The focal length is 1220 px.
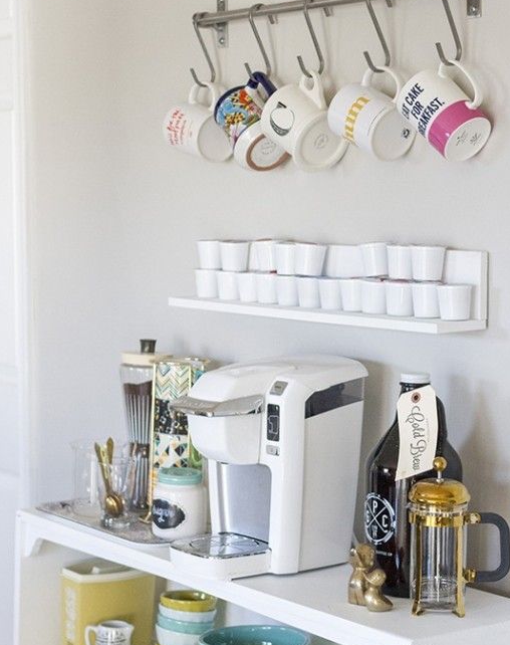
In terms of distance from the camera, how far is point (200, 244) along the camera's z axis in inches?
88.0

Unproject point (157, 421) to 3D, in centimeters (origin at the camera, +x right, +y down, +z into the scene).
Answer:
(-18, 18, 225)

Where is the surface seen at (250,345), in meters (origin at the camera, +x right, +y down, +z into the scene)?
(-0.01, 0.04, 2.27)

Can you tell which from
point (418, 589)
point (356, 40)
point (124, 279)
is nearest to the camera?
point (418, 589)

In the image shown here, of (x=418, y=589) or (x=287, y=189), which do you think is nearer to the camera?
(x=418, y=589)

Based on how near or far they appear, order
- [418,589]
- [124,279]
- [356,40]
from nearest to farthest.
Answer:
[418,589] → [356,40] → [124,279]

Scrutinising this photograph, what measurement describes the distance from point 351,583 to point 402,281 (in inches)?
18.1

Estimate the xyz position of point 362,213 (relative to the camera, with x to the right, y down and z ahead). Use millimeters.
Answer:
(179, -181, 2020)

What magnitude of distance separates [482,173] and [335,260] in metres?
0.33

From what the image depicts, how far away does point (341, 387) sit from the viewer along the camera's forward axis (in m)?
1.93

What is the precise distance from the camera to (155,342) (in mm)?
2355

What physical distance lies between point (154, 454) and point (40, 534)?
0.28 meters

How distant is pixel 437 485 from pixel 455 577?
0.16m

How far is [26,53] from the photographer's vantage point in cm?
274

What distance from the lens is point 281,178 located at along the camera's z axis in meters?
2.17

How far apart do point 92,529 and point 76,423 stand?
53 cm

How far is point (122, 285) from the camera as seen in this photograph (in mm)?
2562

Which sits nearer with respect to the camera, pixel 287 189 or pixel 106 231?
pixel 287 189

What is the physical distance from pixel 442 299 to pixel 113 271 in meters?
0.98

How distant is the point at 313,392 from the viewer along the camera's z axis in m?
1.88

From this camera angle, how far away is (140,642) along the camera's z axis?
2418 mm

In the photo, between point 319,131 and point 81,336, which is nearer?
point 319,131

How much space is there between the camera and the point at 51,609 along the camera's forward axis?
2.40 m
